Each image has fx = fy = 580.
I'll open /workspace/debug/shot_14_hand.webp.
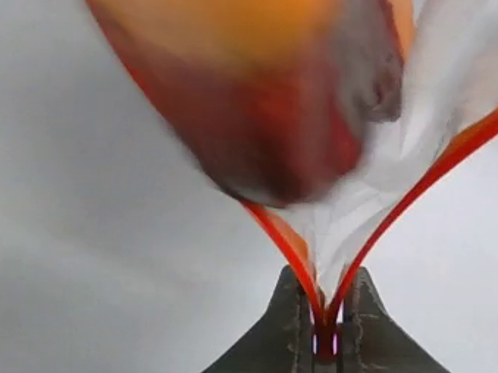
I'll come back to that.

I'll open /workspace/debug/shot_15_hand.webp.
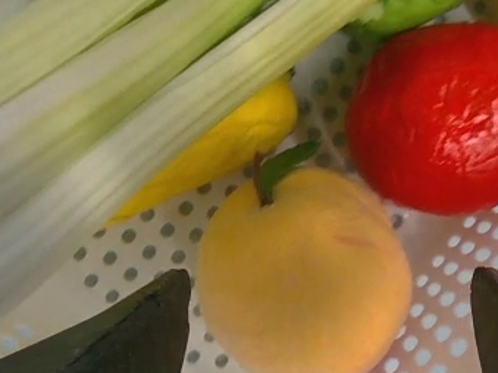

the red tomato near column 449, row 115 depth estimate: 19.4cm
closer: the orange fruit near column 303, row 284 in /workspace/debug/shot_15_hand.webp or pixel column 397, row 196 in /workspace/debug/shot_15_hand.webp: the orange fruit near column 303, row 284 in /workspace/debug/shot_15_hand.webp
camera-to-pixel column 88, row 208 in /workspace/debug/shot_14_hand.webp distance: 24.1cm
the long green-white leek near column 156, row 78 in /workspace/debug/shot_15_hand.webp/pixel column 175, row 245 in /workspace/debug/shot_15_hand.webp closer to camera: the long green-white leek near column 156, row 78 in /workspace/debug/shot_15_hand.webp
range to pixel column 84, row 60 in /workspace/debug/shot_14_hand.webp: 26.2cm
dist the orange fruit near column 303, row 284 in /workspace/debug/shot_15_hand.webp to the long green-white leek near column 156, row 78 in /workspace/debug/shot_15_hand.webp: 7.4cm
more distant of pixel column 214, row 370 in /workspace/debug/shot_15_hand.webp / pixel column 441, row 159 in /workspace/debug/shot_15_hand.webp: pixel column 214, row 370 in /workspace/debug/shot_15_hand.webp
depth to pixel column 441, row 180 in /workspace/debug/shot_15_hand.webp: 20.0cm
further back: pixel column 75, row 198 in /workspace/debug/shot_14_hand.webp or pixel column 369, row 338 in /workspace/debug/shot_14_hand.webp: pixel column 75, row 198 in /workspace/debug/shot_14_hand.webp
